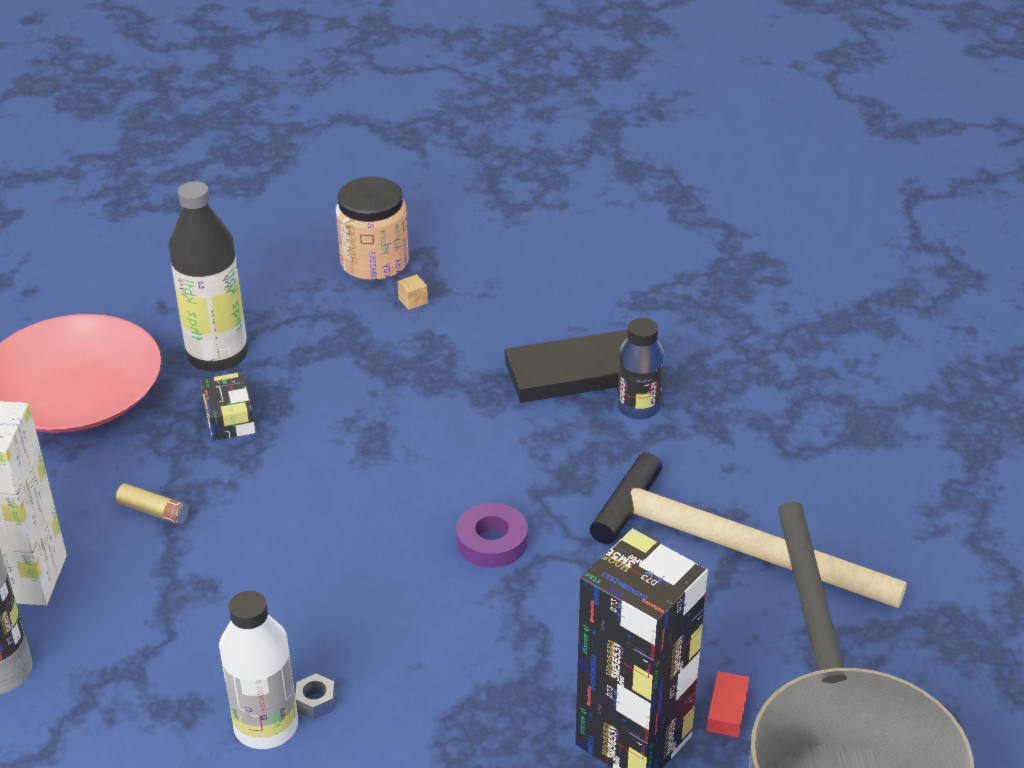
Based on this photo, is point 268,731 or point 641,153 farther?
point 641,153

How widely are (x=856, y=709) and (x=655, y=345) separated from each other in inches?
17.91

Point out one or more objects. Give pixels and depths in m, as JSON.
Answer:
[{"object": "bottle", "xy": [207, 284], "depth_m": 1.752}]

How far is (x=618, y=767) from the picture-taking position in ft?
4.658

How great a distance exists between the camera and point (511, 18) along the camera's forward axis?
2.417m

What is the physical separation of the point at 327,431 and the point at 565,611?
343 millimetres

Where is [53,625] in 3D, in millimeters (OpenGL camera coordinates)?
(-415, -219, -1552)

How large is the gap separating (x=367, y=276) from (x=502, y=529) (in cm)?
42.7

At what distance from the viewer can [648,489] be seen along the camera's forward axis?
5.473 feet

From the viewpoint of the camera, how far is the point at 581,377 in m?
1.783

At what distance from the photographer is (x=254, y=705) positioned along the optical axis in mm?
1408

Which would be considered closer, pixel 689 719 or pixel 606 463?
pixel 689 719

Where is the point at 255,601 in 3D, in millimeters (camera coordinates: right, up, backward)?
(-205, -174, -1372)

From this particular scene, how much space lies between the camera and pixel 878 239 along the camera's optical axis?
200.3cm

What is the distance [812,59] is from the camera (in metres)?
2.324

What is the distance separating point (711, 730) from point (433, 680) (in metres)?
0.245

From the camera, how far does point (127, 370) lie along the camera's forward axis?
5.953ft
